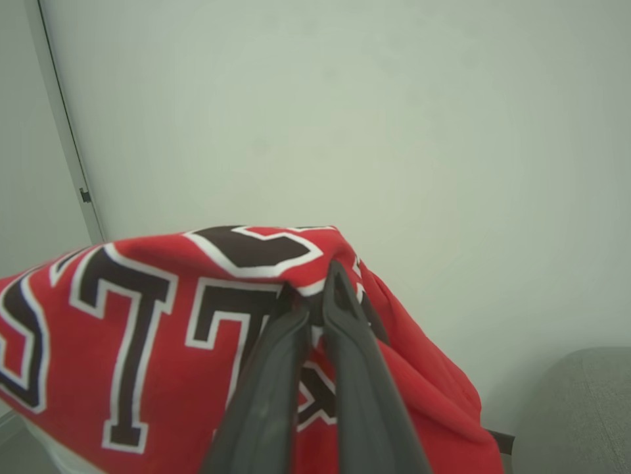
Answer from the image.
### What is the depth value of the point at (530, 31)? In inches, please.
15.0 inches

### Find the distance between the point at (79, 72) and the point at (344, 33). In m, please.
0.617 meters

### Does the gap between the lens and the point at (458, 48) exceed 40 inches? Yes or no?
no

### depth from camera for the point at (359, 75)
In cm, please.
48.4 centimeters

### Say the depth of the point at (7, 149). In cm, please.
69.5 centimeters

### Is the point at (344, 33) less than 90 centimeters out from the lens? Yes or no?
yes

